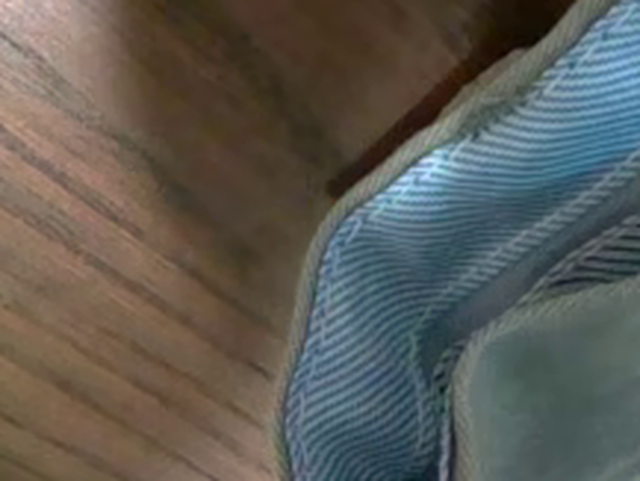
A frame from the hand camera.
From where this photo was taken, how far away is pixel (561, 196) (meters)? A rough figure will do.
0.09 meters
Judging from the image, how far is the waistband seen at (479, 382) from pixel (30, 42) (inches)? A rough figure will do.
2 inches
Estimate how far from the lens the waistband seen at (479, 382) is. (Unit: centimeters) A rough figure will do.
10 centimeters
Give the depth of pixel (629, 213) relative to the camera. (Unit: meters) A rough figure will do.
0.09 meters
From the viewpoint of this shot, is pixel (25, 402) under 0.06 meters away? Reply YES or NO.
NO
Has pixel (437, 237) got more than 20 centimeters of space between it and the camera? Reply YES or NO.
NO
